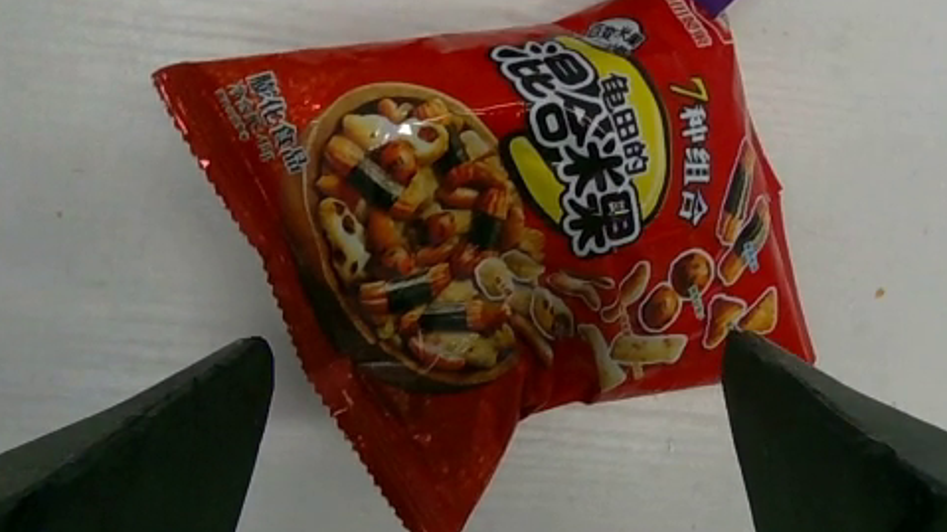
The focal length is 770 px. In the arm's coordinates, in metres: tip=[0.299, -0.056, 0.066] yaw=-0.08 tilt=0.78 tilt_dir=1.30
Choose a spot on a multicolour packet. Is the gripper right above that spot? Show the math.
Multicolour packet: pixel (509, 226)
Where the gripper would land: (484, 321)
Gap right in the picture ~ 0.004 m
Gap up in the picture ~ 0.021 m
Picture right, in the arm's axes = (cos(yaw), sin(yaw)) = (cos(-0.08), sin(-0.08)) = (0.997, -0.080)
Picture up, in the arm's axes = (-sin(yaw), cos(yaw)) = (0.080, 0.997)
Move = gap right * picture right + gap up * picture up = 0.004 * (0.997, -0.080) + 0.021 * (0.080, 0.997) = (0.006, 0.021) m
New position = tip + move = (0.299, -0.056) + (0.006, 0.021) = (0.305, -0.035) m
Length of the move = sqrt(0.006**2 + 0.021**2) = 0.022 m
Lined up (within 0.02 m)? 0.022 >= 0.02, so no
